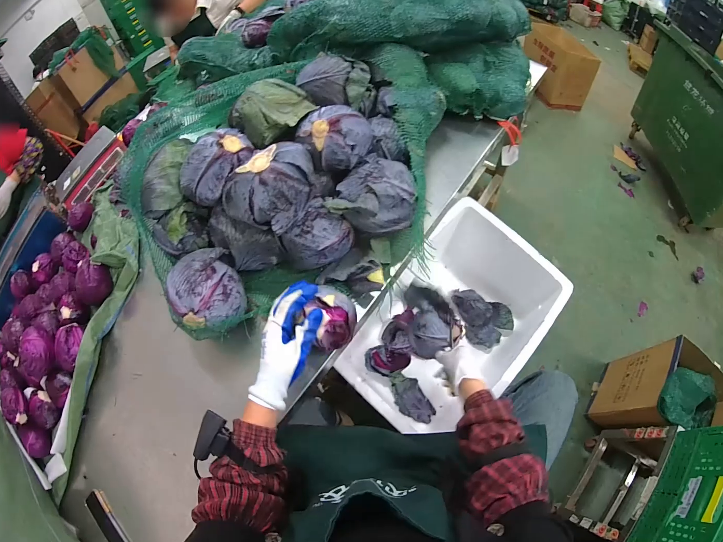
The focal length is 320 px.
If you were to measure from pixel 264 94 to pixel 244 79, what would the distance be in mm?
117

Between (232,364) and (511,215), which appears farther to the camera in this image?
(511,215)

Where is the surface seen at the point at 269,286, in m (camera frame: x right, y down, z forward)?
(-0.166, 0.026, 0.558)

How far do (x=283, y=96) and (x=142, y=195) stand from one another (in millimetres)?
313

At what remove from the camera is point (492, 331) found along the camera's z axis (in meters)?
0.97

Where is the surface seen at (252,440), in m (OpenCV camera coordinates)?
(-0.140, 0.213, 0.346)

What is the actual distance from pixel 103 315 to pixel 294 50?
29.90 inches

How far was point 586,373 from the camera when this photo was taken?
1.17 m

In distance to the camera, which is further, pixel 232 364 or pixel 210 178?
pixel 232 364

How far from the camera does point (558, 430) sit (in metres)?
0.44

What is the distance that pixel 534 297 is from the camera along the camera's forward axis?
861mm

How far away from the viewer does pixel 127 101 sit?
6.594ft

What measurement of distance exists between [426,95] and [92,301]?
0.88m

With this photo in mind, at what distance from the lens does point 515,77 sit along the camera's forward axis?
63.0cm

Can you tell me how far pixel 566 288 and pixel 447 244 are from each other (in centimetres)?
40.7

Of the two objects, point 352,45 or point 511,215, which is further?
point 511,215

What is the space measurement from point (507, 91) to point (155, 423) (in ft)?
3.47

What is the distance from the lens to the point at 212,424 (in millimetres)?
349

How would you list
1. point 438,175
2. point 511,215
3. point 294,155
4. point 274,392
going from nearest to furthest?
1. point 274,392
2. point 294,155
3. point 438,175
4. point 511,215

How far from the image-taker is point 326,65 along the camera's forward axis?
0.52 metres

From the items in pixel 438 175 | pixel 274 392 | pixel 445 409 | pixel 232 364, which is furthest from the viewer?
pixel 445 409

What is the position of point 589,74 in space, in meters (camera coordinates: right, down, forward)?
(1.635, -1.467, 1.533)

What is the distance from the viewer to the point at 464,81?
0.60 m
